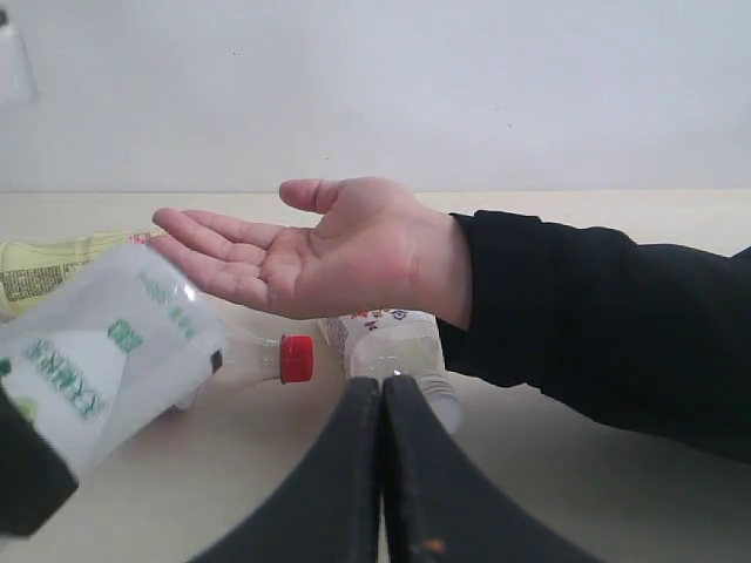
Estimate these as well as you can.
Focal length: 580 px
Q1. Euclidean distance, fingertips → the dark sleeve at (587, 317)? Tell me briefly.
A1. Looks like 0.162 metres.

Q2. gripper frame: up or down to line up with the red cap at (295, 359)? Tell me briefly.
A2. Move down.

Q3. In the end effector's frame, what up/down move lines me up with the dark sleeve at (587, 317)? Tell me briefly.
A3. You'd move 0.039 metres down.

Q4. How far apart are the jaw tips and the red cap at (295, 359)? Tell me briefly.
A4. 0.248 metres.

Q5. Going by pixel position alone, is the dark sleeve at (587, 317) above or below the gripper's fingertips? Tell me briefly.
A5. In the camera image, the dark sleeve at (587, 317) is above the gripper's fingertips.

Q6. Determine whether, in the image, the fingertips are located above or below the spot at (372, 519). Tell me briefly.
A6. In the image, the fingertips are above the spot at (372, 519).

